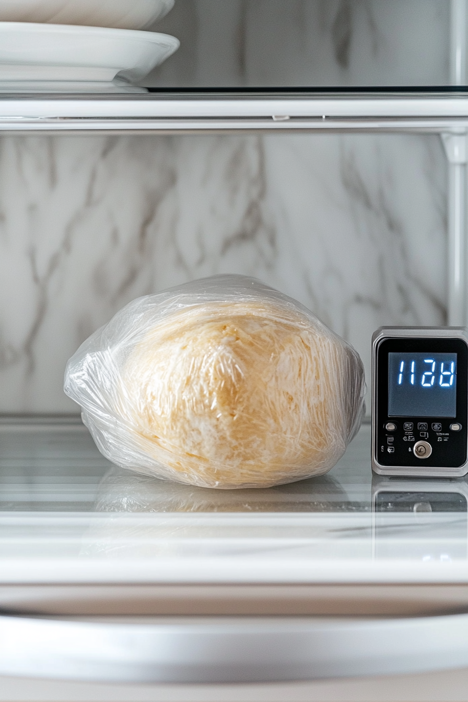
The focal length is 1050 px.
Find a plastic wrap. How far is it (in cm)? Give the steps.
Position in the image: (218, 387)
Endpoints: (67, 374), (361, 397)
Size in pixels = sqrt((361 - 67)**2 + (397 - 374)**2) = 295 px
Actual size ~ 17.7 cm
Distance from the camera = focal length * actual size / size in pixels = 1050 * 17.7 / 295 = 63.0 cm
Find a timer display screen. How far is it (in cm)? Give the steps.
Position in the image: (422, 385)
Endpoints: (388, 384), (456, 385)
Size in pixels = sqrt((456 - 388)**2 + (385 - 384)**2) = 68 px
Actual size ~ 4.2 cm
Distance from the camera = focal length * actual size / size in pixels = 1050 * 4.2 / 68 = 64.9 cm
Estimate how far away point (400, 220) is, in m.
0.842
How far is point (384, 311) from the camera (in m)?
0.852
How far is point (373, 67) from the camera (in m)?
0.820
